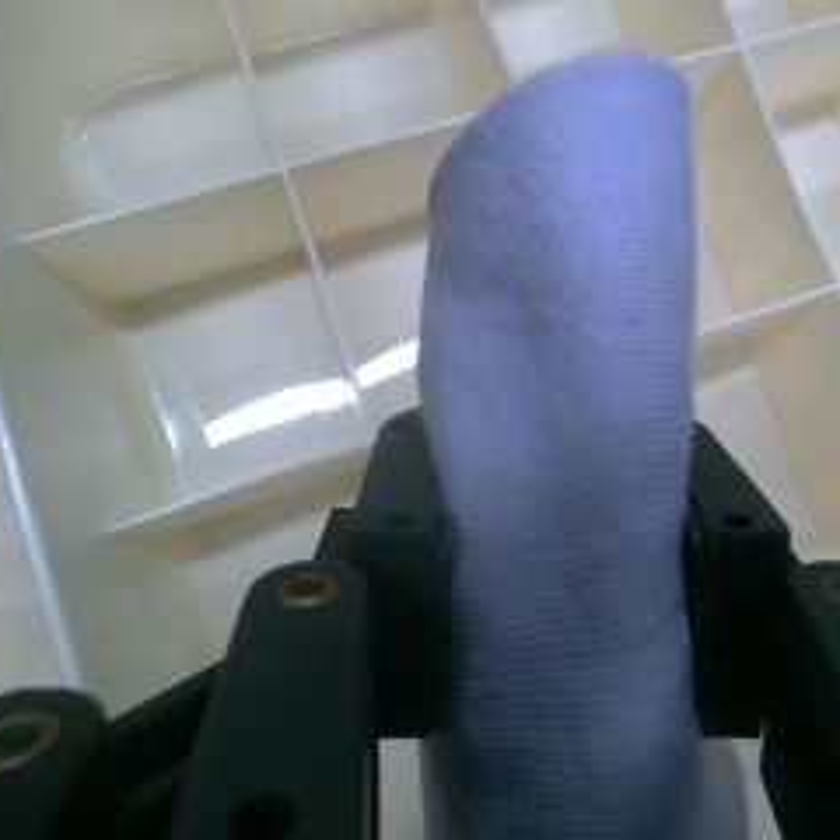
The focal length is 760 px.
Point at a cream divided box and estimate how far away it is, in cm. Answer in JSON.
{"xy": [180, 148], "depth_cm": 20.9}
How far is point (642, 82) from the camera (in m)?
0.081
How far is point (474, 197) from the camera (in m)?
0.083
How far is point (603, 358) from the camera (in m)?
0.079
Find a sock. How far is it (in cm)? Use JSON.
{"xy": [565, 757], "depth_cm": 7.8}
